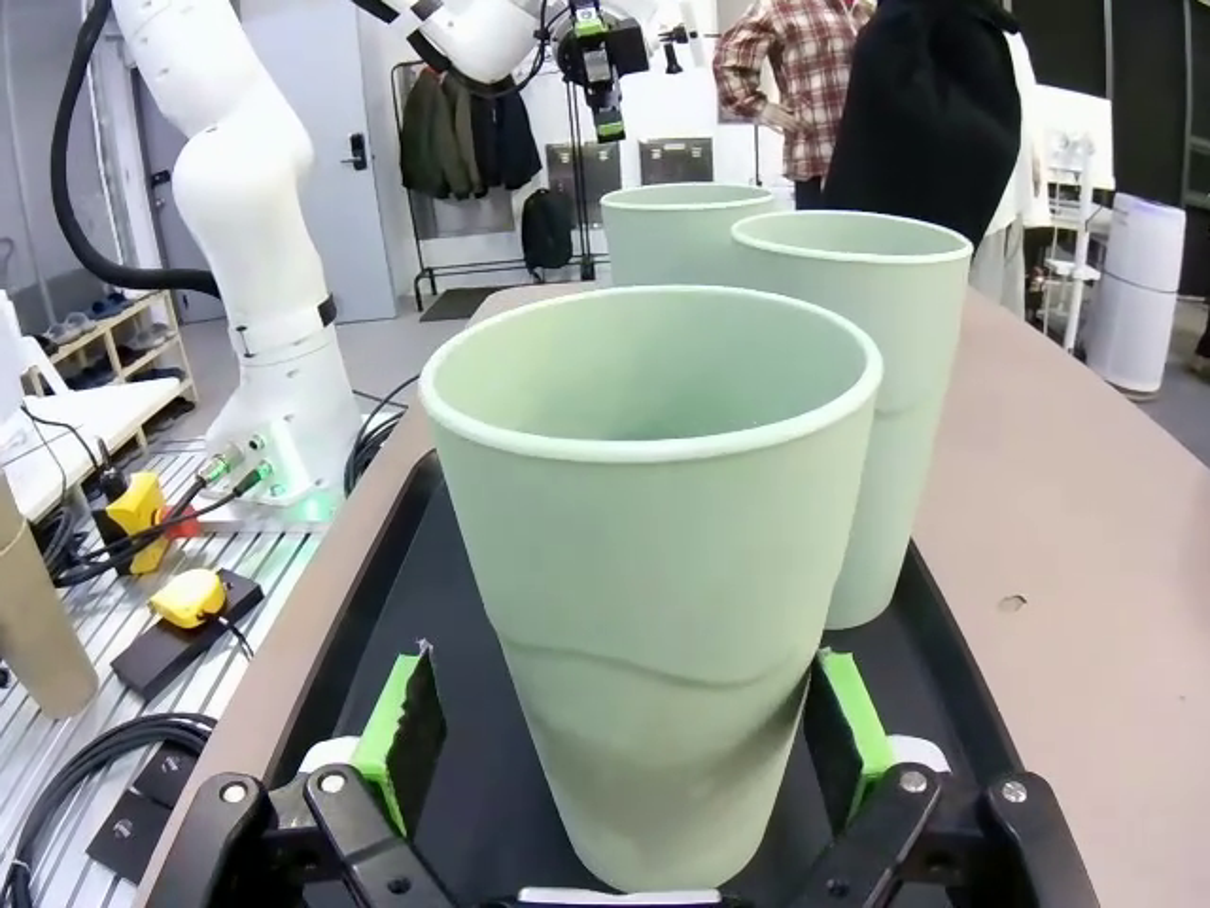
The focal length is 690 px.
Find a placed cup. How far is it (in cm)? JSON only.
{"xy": [653, 445], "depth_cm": 9.2}
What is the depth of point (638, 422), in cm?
17.5
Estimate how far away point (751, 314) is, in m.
0.154
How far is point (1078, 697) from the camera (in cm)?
22.5
